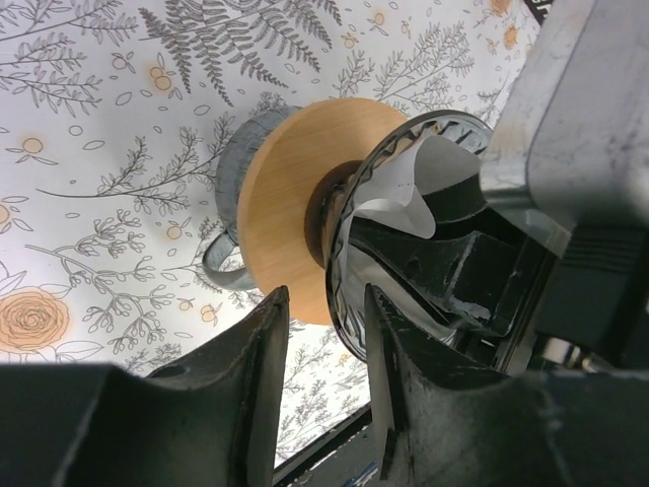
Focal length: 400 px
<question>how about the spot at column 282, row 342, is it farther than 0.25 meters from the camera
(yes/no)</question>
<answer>No.</answer>
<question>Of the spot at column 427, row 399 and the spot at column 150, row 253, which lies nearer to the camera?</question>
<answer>spot at column 427, row 399</answer>
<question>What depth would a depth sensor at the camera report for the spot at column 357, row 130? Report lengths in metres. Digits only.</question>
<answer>0.191</answer>
